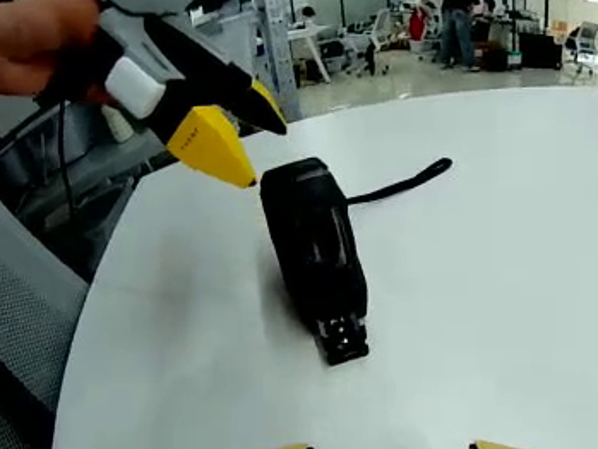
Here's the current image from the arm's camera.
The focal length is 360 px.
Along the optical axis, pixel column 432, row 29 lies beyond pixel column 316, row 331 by four hundred twenty-seven centimetres.
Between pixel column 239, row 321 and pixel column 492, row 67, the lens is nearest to pixel column 239, row 321.
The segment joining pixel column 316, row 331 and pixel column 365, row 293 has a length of four centimetres.
